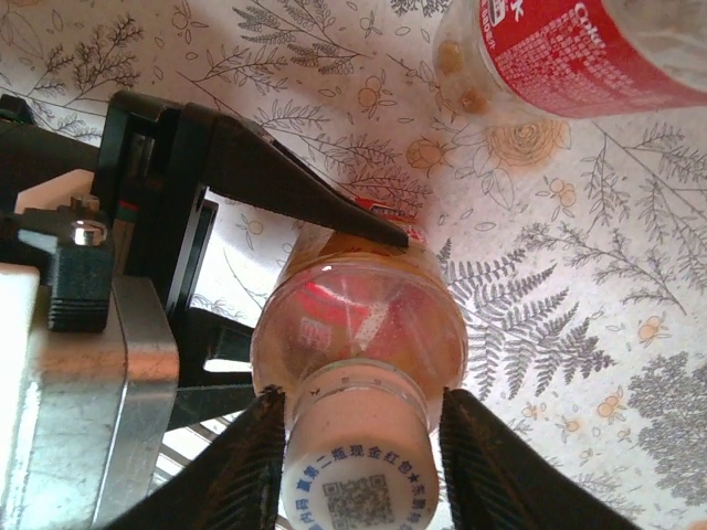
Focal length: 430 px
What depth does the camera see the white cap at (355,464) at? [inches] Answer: About 3 in
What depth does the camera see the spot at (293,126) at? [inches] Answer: About 9 in
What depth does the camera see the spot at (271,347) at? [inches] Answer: About 5 in
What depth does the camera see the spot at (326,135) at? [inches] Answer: About 9 in
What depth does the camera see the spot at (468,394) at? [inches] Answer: About 3 in
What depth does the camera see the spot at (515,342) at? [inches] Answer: About 11 in
